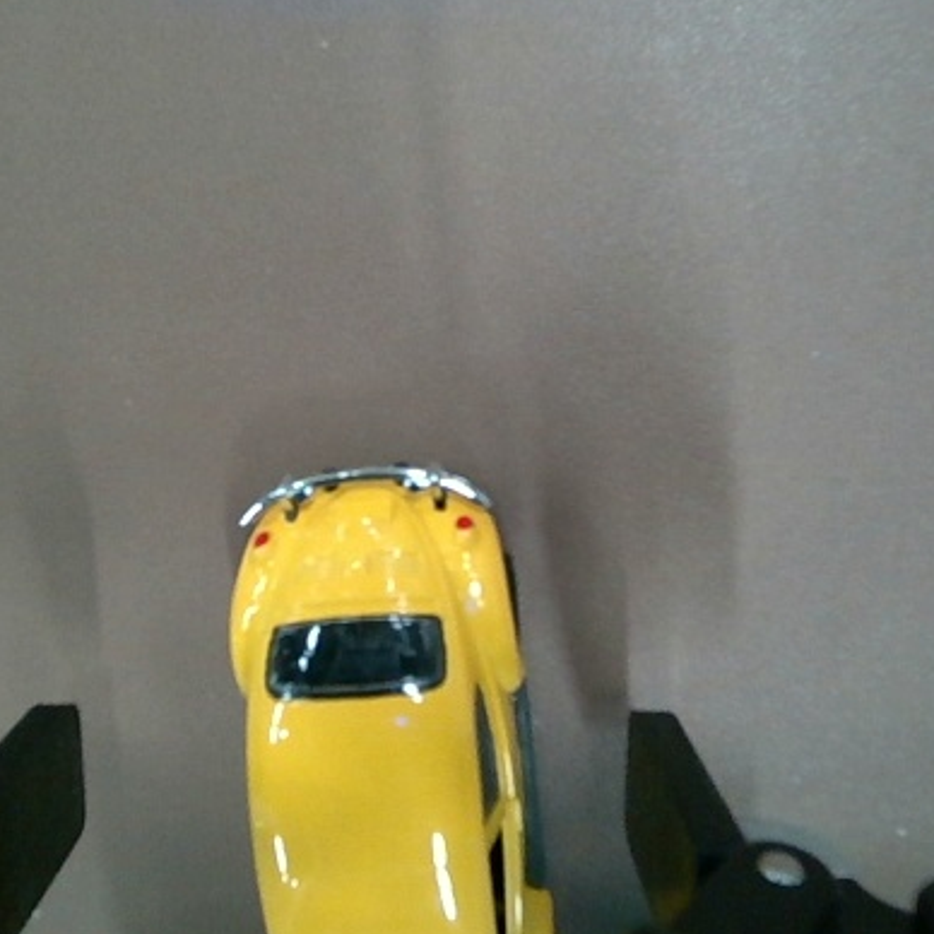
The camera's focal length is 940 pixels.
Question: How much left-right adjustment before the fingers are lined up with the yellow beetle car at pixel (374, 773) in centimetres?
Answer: Right: 0.4 cm.

